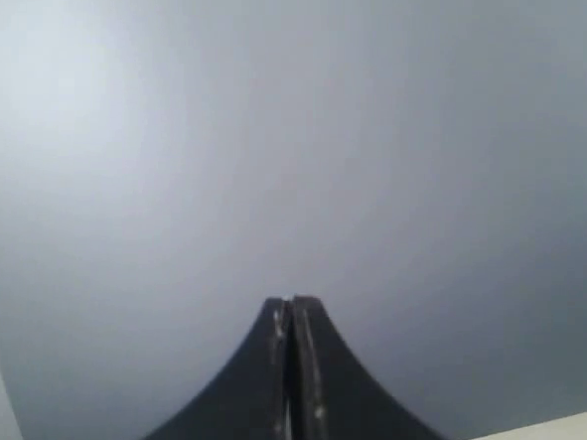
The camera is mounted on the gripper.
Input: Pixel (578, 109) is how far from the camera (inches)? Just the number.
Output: 31.0
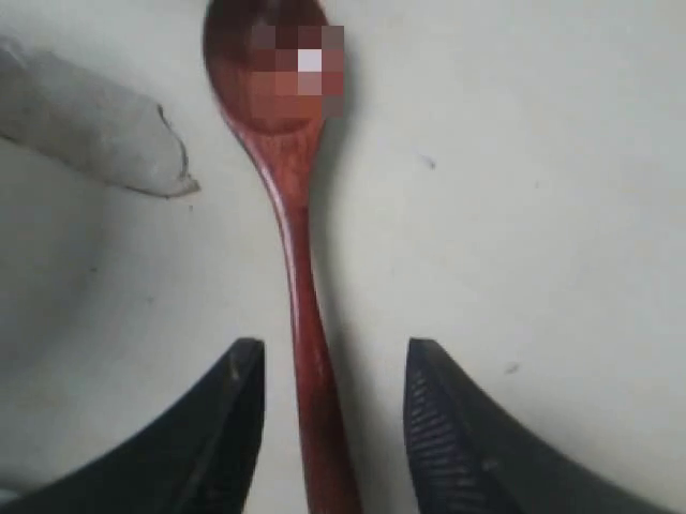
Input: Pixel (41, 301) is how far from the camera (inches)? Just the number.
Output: 6.2
